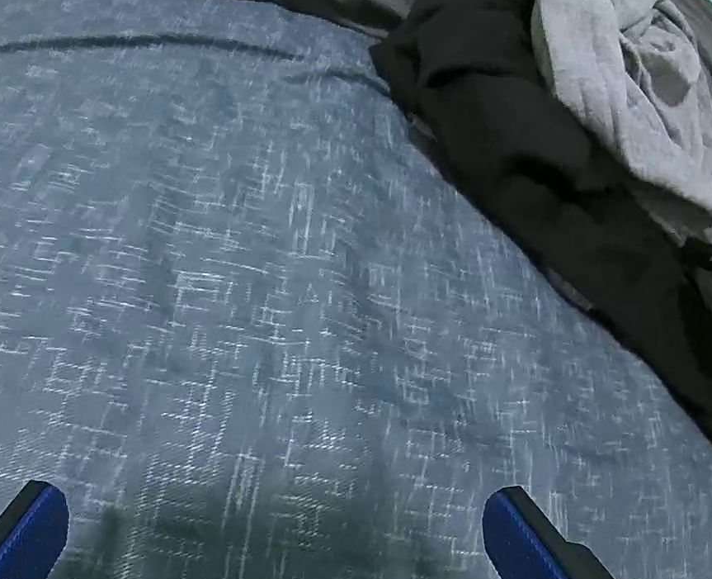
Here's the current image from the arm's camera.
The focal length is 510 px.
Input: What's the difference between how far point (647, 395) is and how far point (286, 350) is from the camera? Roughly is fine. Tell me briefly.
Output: 73 mm farther.
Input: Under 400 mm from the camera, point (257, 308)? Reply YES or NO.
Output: YES
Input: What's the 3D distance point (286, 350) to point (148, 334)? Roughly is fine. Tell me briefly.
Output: Around 55 mm.
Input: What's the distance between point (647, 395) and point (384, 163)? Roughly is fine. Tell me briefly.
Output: About 215 mm.
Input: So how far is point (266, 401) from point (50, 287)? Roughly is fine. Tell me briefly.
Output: About 97 mm.
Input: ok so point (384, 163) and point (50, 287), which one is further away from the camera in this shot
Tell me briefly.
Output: Looks like point (384, 163).
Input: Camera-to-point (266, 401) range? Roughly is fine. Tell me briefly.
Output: 184 mm.
